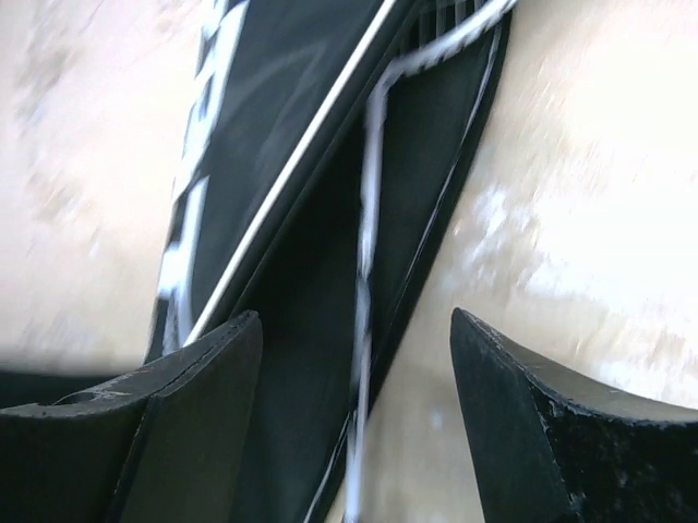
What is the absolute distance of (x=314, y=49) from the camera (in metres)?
0.165

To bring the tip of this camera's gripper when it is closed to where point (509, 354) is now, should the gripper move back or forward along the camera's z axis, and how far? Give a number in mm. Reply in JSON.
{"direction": "back", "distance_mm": 50}

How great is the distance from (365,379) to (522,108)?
6.12 inches

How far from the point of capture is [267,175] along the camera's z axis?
0.157m

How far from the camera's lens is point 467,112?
0.212m

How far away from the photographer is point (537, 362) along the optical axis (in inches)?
3.74

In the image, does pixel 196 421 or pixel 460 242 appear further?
pixel 460 242

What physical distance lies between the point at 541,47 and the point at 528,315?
5.11 inches

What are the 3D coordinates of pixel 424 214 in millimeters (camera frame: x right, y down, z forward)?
(34, -28, 218)

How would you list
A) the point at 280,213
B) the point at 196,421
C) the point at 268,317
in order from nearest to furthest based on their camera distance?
the point at 196,421 < the point at 280,213 < the point at 268,317

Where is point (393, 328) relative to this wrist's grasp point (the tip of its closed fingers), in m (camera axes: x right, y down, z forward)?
(0.020, 0.013, 0.073)

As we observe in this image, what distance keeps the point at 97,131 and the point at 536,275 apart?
1.194 feet

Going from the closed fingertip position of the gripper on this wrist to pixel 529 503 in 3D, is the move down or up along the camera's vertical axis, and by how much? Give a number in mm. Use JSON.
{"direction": "down", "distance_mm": 27}

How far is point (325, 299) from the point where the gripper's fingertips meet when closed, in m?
0.087

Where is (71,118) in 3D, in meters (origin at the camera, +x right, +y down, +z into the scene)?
(-0.257, -0.135, 0.380)

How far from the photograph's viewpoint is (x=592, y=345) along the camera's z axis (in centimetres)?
18.3

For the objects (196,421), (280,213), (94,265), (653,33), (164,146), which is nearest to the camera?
(196,421)

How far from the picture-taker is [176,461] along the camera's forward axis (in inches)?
3.17

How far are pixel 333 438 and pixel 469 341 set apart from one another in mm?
131

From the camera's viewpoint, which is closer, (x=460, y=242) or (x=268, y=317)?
(x=460, y=242)

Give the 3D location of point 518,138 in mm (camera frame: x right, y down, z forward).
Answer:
(78, -63, 206)

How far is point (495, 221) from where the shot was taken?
20.7 centimetres

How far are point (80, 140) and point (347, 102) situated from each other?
0.324 meters

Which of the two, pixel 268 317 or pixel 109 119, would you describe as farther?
pixel 109 119

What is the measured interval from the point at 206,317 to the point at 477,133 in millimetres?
155

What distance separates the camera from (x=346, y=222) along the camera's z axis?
9.02 inches

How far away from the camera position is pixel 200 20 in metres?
0.318
